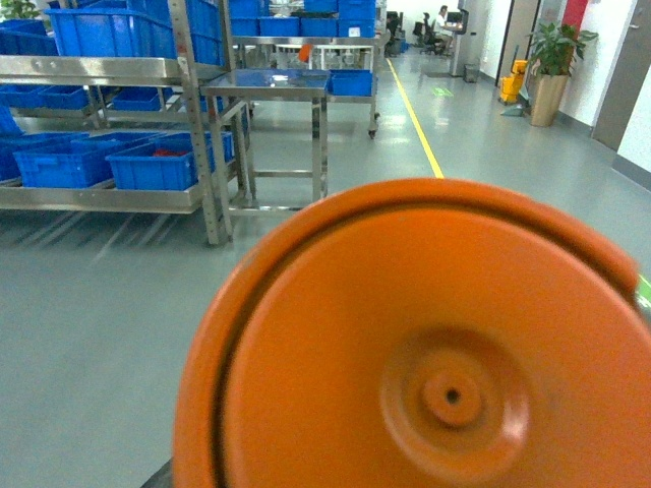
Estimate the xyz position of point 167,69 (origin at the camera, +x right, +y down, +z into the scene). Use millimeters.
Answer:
(-648, -718, 1586)

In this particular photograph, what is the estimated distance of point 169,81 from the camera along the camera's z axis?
1.638 m

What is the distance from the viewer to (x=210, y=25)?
83.27 inches

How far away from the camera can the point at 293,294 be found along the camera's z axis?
0.273 feet

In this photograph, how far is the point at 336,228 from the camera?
3.45 inches

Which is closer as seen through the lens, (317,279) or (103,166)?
(317,279)

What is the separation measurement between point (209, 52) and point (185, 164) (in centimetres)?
70.7

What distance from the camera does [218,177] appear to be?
2022 millimetres

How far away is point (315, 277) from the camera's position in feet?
0.278

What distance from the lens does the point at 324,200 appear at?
0.291 feet

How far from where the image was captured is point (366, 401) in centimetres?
7.9

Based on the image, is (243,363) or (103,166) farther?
(103,166)

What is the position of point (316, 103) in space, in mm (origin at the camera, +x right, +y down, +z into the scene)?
(-73, -666, 1808)

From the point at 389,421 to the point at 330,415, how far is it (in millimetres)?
11

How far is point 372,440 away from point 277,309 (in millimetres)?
31

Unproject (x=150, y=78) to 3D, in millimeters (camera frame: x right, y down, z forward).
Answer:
(-716, -683, 1587)

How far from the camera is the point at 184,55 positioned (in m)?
1.654

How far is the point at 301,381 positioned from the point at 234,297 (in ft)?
0.071
